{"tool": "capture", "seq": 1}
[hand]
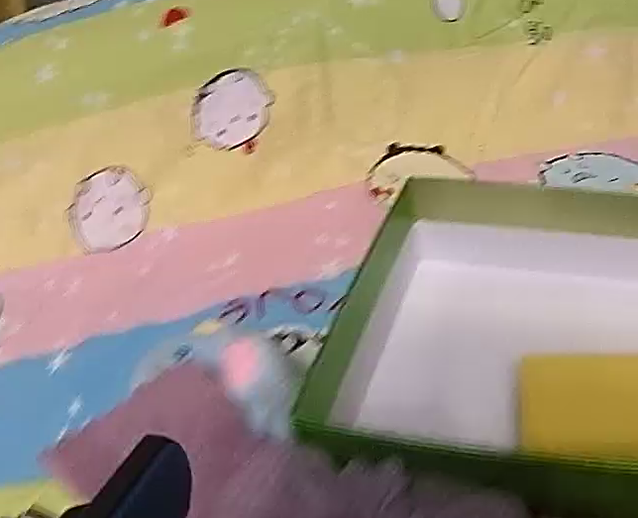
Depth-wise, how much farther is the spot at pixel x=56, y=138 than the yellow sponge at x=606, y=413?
About 0.243 m
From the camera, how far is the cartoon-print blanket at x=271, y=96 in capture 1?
About 0.510 m
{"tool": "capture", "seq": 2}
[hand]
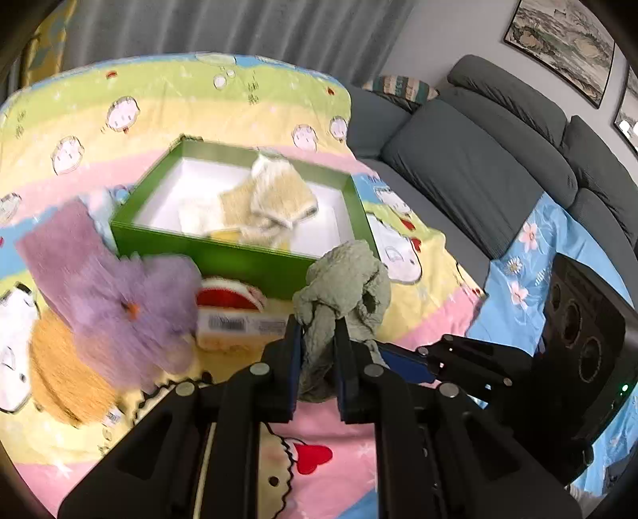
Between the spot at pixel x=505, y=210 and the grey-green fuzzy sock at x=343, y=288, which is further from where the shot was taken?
The spot at pixel x=505, y=210
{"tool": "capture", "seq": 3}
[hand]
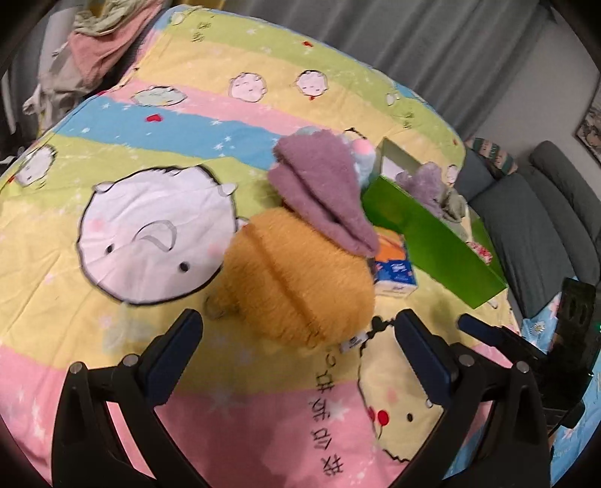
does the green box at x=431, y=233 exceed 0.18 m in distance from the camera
Yes
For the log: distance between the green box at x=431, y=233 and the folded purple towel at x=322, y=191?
About 0.150 m
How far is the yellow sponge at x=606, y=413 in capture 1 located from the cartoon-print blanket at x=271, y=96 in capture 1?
About 0.374 m
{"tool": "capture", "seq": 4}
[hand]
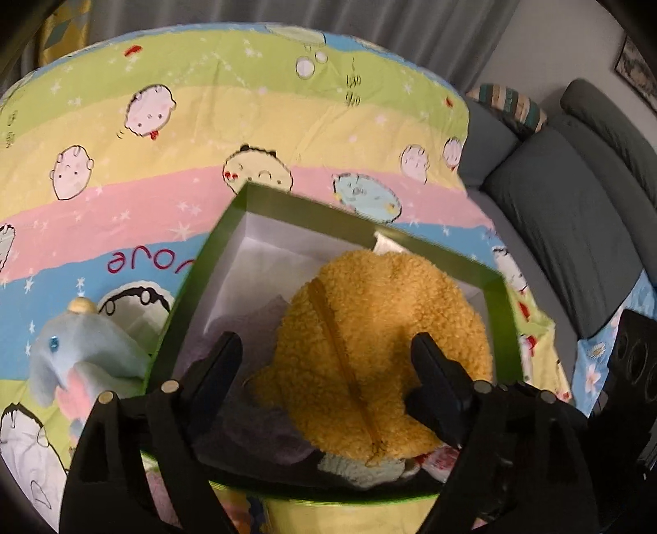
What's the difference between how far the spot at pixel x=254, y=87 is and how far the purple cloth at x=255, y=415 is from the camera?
About 0.155 m
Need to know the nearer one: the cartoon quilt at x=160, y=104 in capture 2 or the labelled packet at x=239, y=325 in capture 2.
The labelled packet
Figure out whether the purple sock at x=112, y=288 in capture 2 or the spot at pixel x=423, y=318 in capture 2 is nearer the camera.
The purple sock at x=112, y=288 in capture 2
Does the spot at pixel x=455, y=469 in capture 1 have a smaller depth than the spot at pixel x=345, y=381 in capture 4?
No
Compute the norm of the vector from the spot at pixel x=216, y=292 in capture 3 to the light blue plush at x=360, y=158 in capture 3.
About 0.182 m
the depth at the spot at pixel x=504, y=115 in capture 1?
About 0.531 m
